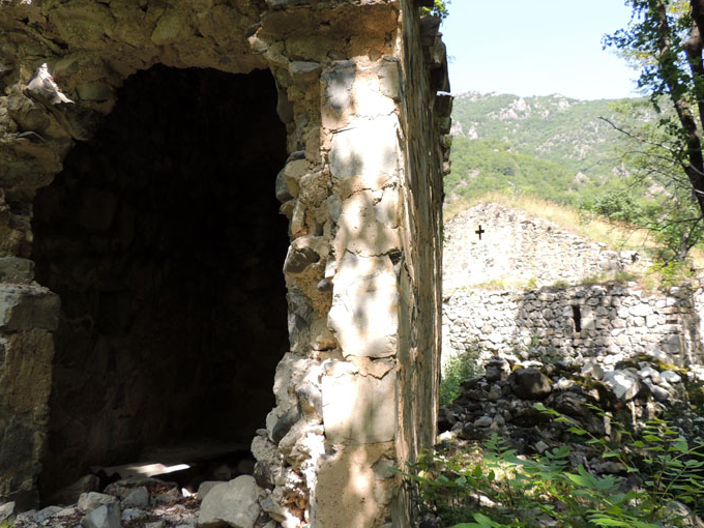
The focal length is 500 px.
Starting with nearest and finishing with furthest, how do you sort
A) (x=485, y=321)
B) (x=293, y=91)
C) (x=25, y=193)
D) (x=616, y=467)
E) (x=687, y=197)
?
(x=293, y=91), (x=25, y=193), (x=616, y=467), (x=687, y=197), (x=485, y=321)

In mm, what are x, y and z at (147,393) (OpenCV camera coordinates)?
(-1846, 1175, 4676)

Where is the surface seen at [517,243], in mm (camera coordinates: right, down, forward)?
(5014, -615, 14909)

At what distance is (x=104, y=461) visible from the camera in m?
4.08

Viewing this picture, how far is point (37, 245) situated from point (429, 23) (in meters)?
3.11

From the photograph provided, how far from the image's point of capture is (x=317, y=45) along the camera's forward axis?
2.12 meters

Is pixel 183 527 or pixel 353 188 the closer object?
pixel 353 188

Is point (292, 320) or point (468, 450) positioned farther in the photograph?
point (468, 450)

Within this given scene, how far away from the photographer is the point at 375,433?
1697 millimetres

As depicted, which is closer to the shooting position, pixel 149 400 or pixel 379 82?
pixel 379 82

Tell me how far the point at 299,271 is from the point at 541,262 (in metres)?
13.3

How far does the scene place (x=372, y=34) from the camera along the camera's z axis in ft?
6.67

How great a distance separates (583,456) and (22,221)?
4.84m

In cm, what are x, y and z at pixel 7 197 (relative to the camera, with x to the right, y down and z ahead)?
(-215, -42, 323)

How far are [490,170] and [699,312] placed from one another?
26.3 metres

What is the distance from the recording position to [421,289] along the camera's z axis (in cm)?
317

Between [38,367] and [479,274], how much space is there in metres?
13.6

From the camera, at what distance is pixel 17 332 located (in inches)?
120

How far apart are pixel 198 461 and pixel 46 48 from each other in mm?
3224

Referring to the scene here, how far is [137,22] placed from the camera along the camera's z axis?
111 inches

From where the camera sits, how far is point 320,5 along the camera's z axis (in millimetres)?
1996

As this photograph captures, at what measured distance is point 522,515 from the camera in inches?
76.6

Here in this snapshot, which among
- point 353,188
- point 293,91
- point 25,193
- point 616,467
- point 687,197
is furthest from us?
point 687,197
